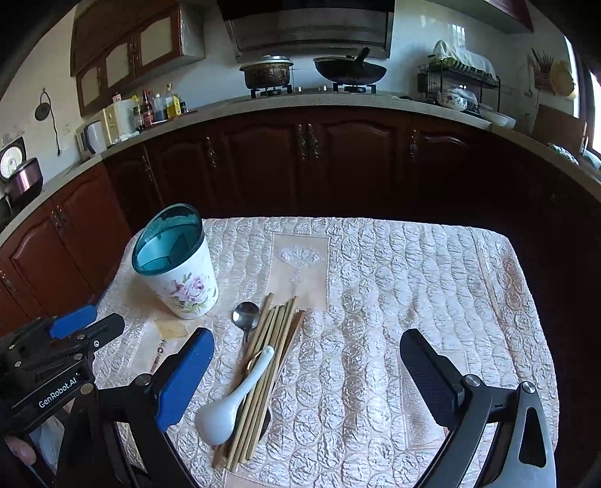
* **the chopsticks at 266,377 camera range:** 0.249 metres.
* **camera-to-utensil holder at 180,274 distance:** 0.267 metres.
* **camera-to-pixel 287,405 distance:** 0.228 metres.
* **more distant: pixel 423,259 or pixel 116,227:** Pixel 116,227.
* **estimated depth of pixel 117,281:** 0.375 metres.
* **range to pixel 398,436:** 0.186 metres.
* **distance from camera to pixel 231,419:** 0.210 metres.
